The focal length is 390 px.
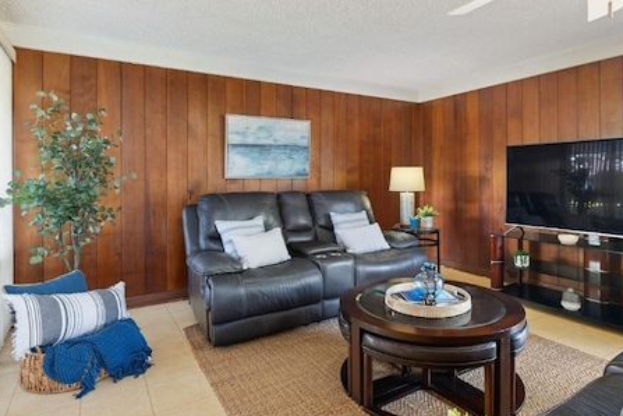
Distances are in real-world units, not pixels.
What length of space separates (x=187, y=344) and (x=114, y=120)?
213 cm

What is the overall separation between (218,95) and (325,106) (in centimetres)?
131

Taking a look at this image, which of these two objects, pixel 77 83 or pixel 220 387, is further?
pixel 77 83

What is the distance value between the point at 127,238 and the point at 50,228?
95cm

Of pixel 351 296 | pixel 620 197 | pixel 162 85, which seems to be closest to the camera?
pixel 351 296

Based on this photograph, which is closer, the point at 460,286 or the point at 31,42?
the point at 460,286

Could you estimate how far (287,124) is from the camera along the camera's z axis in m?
4.48

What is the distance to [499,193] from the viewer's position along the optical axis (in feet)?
14.5

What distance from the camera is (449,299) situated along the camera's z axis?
2.21 meters

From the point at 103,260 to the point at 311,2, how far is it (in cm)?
292

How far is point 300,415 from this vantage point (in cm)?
216

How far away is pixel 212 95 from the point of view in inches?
161

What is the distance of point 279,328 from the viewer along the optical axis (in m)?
3.15

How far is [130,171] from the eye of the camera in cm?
381

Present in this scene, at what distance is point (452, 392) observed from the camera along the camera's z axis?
7.35 ft

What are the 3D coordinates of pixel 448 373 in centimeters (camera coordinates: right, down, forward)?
(85, 101, 245)

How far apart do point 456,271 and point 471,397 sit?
9.72ft

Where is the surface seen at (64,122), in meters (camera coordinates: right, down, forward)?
(-1.97, -0.70, 3.25)

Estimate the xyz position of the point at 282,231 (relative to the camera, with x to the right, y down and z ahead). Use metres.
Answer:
(-0.28, 0.21, 3.97)

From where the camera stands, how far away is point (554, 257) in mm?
3972

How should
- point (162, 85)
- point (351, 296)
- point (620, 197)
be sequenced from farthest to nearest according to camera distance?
point (162, 85) → point (620, 197) → point (351, 296)

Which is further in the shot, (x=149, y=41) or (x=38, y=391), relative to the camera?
(x=149, y=41)

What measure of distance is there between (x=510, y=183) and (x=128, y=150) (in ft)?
12.6
